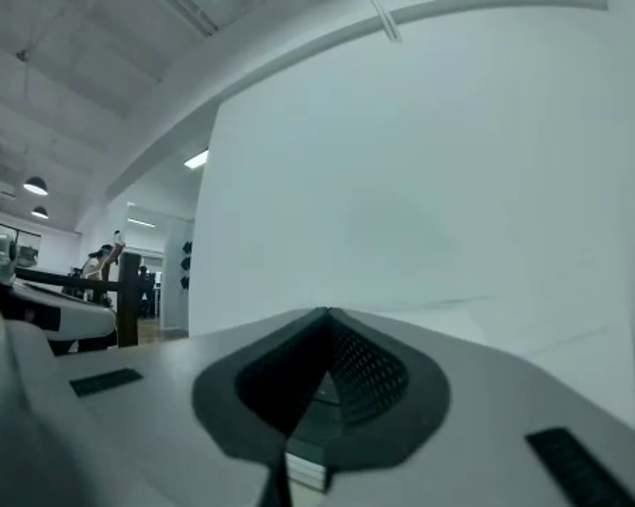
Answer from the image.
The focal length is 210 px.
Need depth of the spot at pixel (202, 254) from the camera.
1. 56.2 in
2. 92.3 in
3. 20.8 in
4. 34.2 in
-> 4.
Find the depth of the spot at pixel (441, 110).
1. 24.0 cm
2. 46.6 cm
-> 2.
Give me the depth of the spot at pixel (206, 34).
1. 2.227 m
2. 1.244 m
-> 2.
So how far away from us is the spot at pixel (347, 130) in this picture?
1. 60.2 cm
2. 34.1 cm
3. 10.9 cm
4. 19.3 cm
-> 1.
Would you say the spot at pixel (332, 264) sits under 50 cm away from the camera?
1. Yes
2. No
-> 2.
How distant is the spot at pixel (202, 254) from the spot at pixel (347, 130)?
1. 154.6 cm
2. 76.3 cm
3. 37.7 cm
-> 2.
